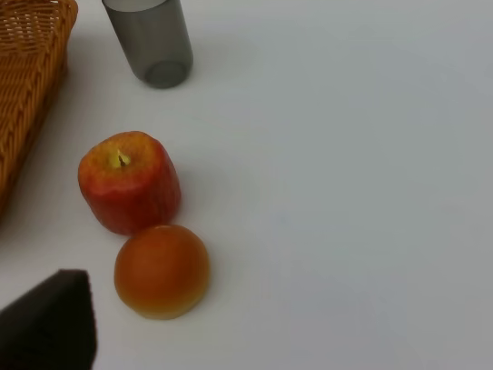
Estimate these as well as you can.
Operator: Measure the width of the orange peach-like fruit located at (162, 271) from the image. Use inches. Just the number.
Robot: 2.6
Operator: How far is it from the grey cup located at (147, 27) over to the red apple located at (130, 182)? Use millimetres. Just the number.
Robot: 165
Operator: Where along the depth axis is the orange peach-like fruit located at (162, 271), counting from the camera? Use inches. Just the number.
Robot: 14.4
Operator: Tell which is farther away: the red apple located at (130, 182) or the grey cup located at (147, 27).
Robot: grey cup
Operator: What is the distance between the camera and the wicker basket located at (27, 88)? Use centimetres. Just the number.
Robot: 46.7
